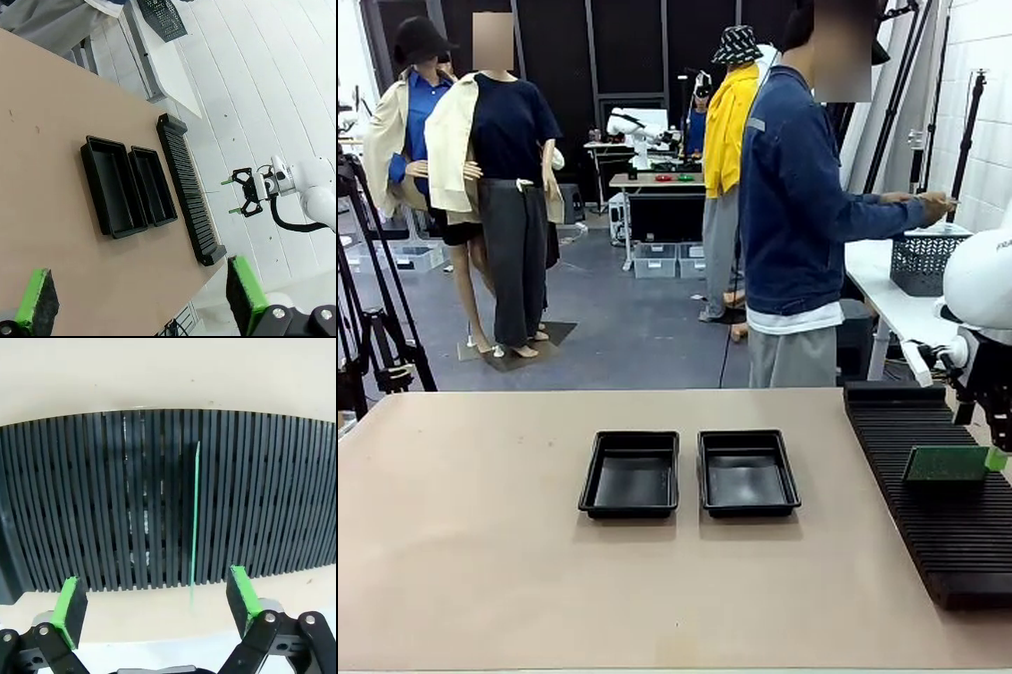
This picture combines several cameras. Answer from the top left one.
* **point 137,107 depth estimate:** 35.5 in.
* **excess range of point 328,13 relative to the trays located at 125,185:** 45.6 in.
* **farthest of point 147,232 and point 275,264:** Point 275,264.
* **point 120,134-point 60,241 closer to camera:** Point 60,241.
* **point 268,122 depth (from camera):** 78.1 in.
